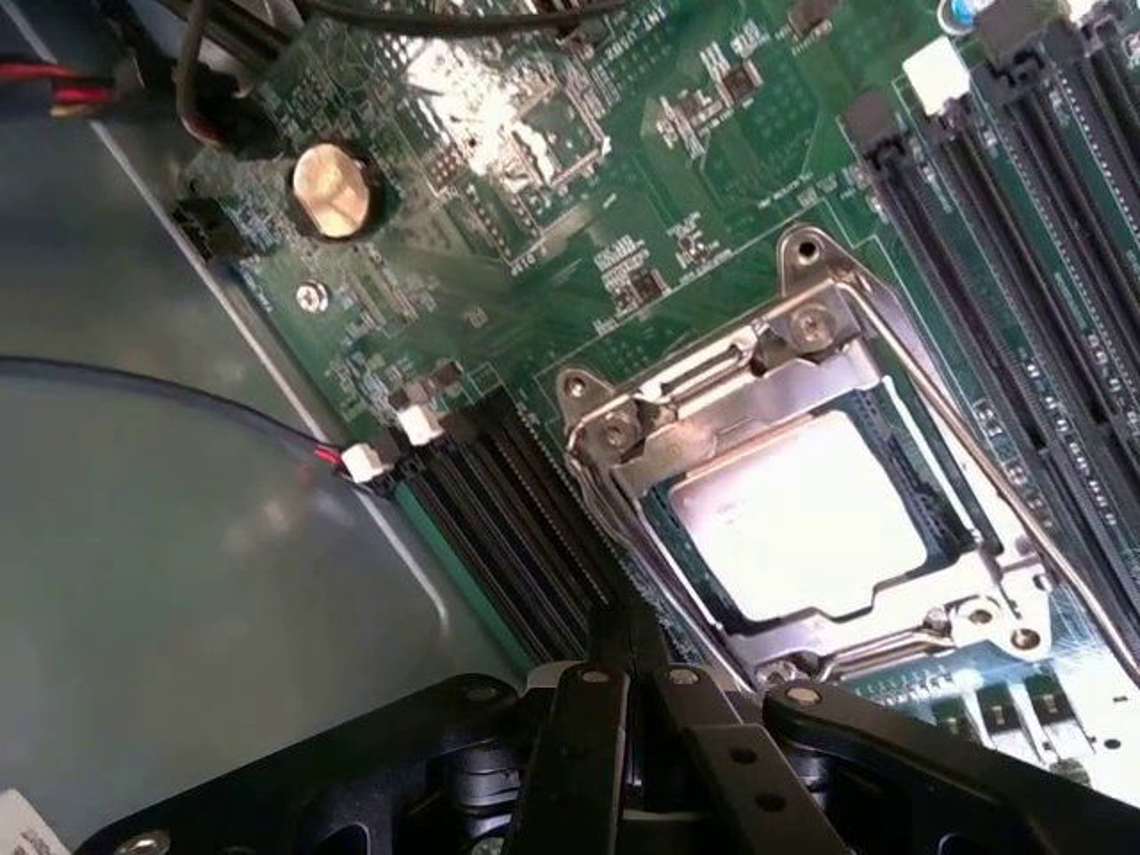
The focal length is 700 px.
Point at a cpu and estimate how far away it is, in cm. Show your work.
Pixel: (823, 517)
Opposite edges: (714, 576), (891, 481)
Apparent size = √((891 - 714)² + (576 - 481)²) = 201 px
Physical size ≈ 4.3 cm
Distance = focal length × physical size / apparent size = 700 × 4.3 / 201 = 15.0 cm
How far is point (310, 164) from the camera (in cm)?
15.7
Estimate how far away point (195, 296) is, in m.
0.170
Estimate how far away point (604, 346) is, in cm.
15.6
